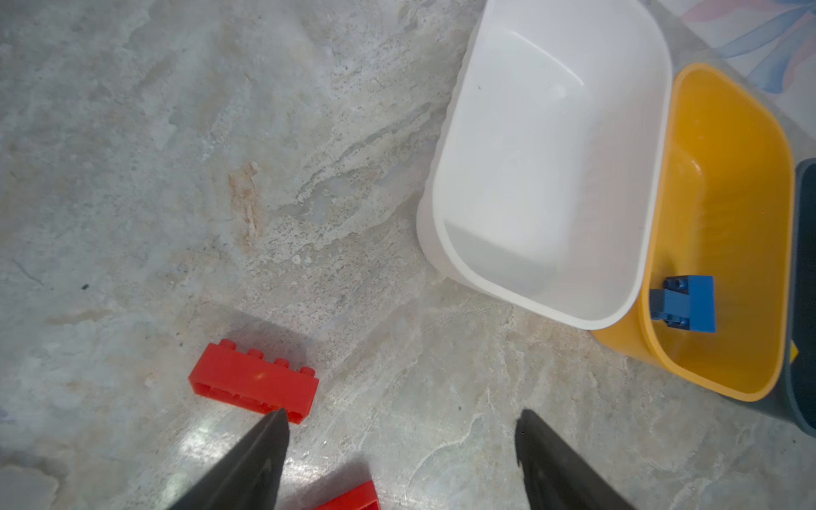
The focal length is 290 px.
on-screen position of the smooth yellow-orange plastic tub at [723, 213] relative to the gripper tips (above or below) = above
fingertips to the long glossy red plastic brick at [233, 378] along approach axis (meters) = 0.05
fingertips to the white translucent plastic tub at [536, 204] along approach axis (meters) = 0.18
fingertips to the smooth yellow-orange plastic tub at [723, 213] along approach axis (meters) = 0.22
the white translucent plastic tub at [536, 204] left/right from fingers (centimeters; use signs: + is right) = 12
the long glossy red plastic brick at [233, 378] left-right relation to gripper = left
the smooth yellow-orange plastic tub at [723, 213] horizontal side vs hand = right
